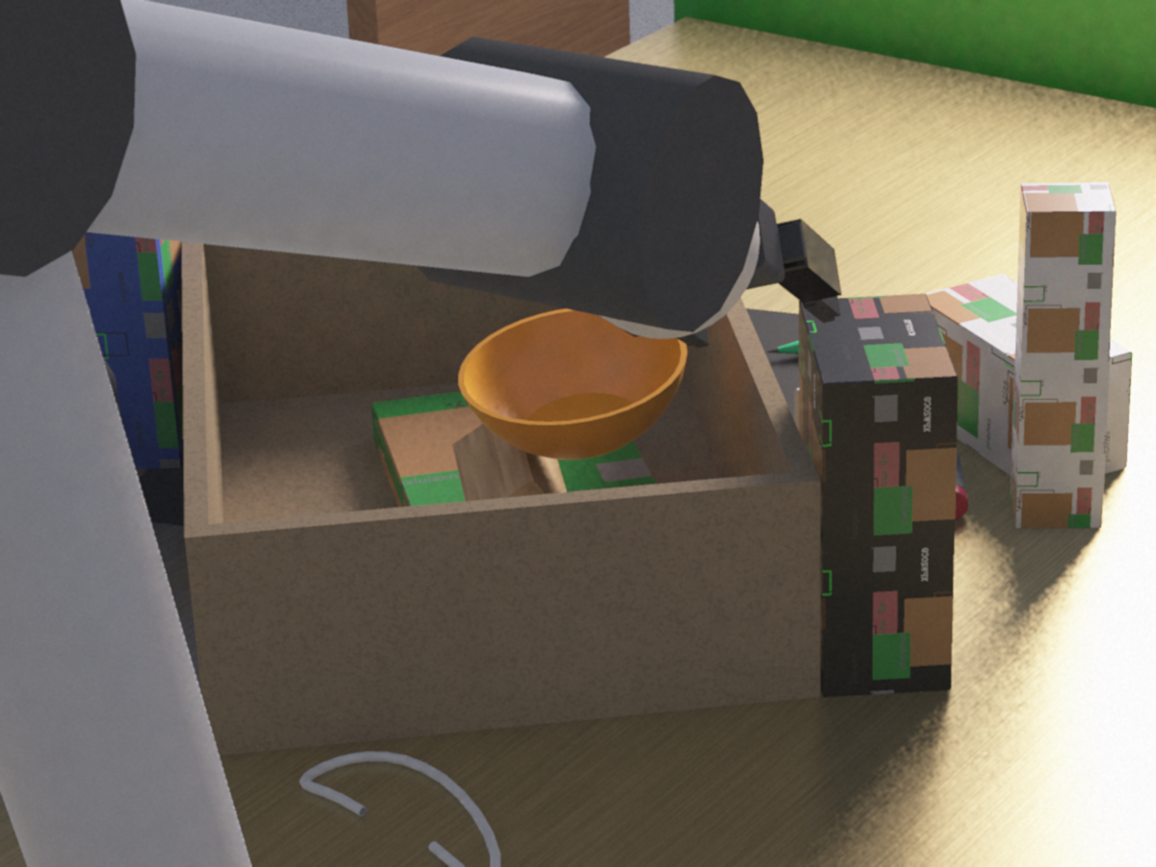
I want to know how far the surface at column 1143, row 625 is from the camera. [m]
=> 1.51
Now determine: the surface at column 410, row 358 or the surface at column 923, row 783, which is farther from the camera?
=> surface at column 410, row 358
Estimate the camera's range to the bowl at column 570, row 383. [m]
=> 1.58
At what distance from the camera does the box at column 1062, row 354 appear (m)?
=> 1.56
